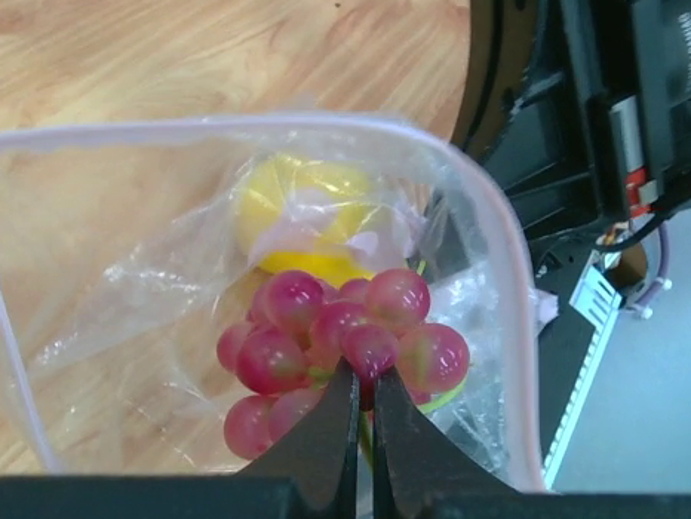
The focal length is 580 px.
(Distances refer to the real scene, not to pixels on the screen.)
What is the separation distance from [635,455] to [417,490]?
1.295 feet

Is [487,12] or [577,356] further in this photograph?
[577,356]

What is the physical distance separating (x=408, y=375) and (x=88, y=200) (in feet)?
0.691

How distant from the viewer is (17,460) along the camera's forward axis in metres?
0.234

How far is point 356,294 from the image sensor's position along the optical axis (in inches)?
6.49

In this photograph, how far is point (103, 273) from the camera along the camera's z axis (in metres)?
0.278

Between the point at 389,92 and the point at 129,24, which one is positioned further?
the point at 389,92

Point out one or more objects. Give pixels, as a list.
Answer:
- yellow fake fruit (309, 214)

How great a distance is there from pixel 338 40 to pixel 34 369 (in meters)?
0.284

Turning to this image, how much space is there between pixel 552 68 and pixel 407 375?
12.7 cm

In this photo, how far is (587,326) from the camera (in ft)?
1.367

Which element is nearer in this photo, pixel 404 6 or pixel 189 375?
pixel 189 375

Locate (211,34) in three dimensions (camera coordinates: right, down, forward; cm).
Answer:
(-8.0, -13.5, 35.9)

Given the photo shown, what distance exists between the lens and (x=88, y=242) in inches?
11.04

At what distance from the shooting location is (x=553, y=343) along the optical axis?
1.293 feet

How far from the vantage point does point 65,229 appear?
10.94 inches

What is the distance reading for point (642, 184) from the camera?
0.214 m

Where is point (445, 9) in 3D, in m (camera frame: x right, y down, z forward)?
(0.082, -0.203, 0.479)
